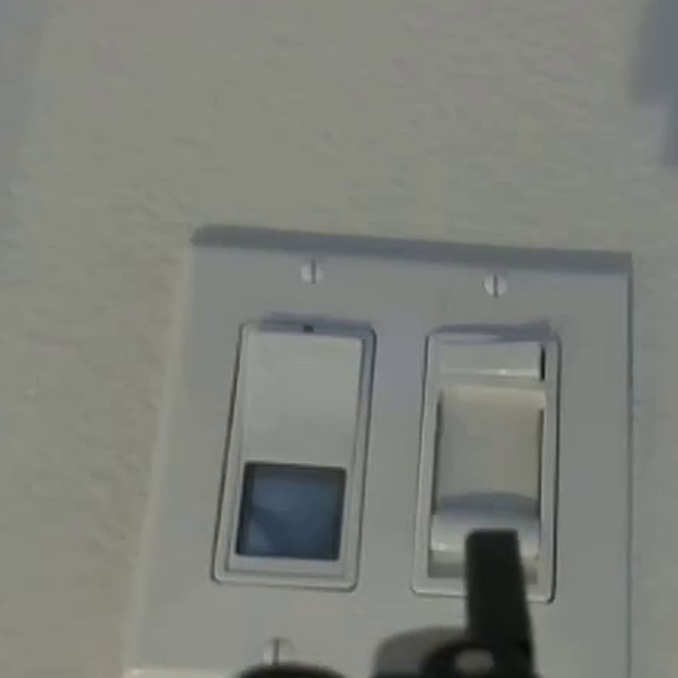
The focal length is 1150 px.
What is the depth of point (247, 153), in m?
0.304
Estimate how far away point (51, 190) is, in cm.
29.6
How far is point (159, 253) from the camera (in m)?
0.293
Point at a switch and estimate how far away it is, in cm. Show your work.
Position in the image: (495, 369)
Edge pixels: (422, 462), (556, 468)
Size in pixels = sqrt((556 - 422)**2 + (468 - 462)**2) = 134 px
Actual size ~ 3.2 cm
Distance from the camera = focal length * actual size / size in pixels = 1150 * 3.2 / 134 = 27.5 cm
